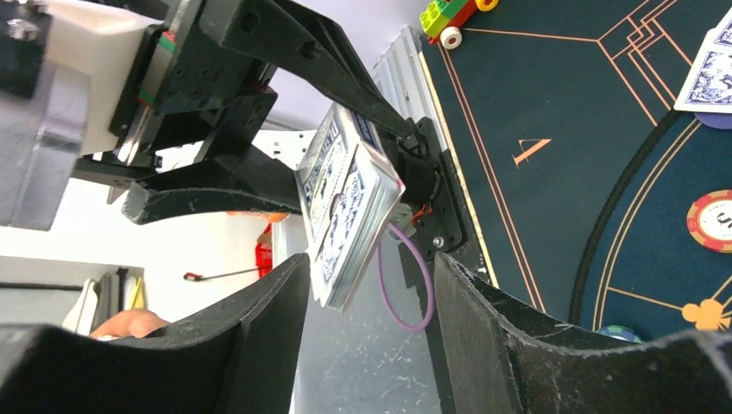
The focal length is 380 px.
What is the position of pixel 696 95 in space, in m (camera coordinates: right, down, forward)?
(0.237, -0.086, 0.271)

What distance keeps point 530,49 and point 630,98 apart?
13.5 centimetres

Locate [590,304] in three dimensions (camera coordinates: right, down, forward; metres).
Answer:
(0.184, 0.078, 0.315)

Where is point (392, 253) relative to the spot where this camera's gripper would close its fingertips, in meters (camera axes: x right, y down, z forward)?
(0.030, 0.034, 0.400)

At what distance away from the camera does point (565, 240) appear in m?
0.34

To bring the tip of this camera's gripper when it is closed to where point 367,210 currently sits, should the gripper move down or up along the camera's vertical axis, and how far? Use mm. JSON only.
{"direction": "up", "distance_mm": 27}

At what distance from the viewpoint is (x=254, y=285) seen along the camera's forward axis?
0.338ft

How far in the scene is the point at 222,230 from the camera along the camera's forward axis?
9.300 feet

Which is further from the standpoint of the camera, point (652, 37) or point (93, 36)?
point (652, 37)

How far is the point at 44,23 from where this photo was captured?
0.345 feet

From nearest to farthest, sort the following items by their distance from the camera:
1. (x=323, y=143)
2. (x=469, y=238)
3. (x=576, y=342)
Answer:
(x=576, y=342)
(x=323, y=143)
(x=469, y=238)

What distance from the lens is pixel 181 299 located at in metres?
2.44

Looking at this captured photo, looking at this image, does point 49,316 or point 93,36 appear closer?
point 93,36

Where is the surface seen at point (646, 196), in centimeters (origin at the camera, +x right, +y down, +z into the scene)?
(21.7, -1.3, 29.4)

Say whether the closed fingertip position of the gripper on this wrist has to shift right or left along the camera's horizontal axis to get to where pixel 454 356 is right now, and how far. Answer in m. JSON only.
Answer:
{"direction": "right", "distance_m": 0.026}

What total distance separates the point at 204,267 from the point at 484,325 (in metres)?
2.84

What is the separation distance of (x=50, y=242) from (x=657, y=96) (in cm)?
281.5

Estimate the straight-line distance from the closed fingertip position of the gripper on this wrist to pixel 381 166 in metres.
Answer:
0.04

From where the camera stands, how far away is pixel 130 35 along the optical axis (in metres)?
0.13

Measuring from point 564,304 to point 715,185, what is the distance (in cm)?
14.4

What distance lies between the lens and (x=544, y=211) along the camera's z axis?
1.206 ft

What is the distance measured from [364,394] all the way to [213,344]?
542 mm

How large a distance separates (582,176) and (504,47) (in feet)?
0.65

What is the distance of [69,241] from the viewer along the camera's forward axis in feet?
7.24

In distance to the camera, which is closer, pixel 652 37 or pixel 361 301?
pixel 652 37

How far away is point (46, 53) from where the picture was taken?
0.11 metres

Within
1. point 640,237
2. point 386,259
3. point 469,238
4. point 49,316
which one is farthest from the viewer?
point 49,316
